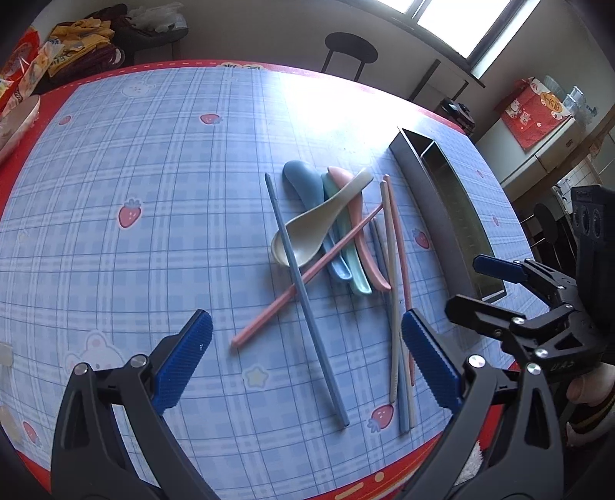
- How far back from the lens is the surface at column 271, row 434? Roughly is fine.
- 13 cm.
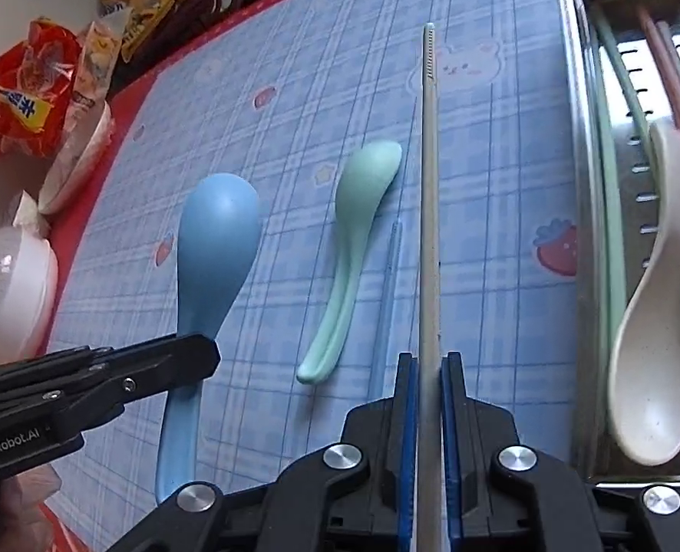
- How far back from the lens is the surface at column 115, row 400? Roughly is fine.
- 15 cm.
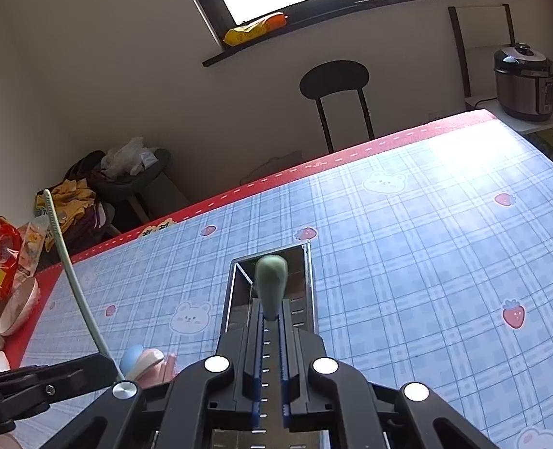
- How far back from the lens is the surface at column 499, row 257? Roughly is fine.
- 24 cm.
